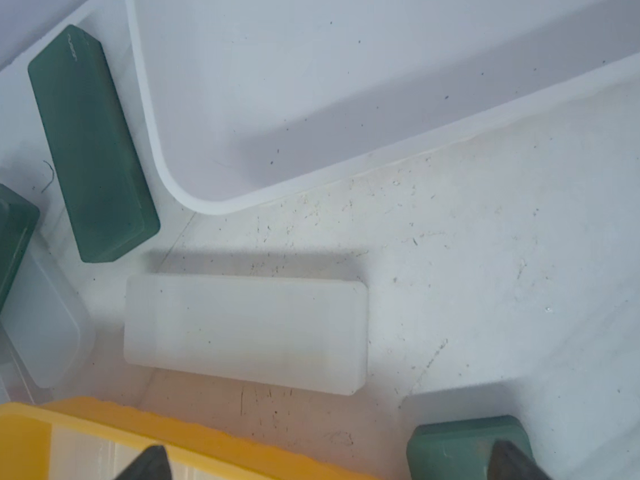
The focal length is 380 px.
In terms of distance to the camera, between the spot at pixel (205, 368) and the spot at pixel (105, 206) the larger belongs to the spot at pixel (105, 206).
The distance between the lens and the spot at pixel (465, 412) is 24.0 cm.
The distance from the camera to the spot at pixel (360, 104) is 27.3 cm.
Going straight from the spot at pixel (105, 206) to the spot at pixel (205, 368) covers 15.8 cm.
Between the spot at pixel (637, 408) and the spot at pixel (476, 430), the distance is 8.7 cm.
Relative to the camera, the spot at pixel (476, 430) sits at a depth of 22.2 cm.
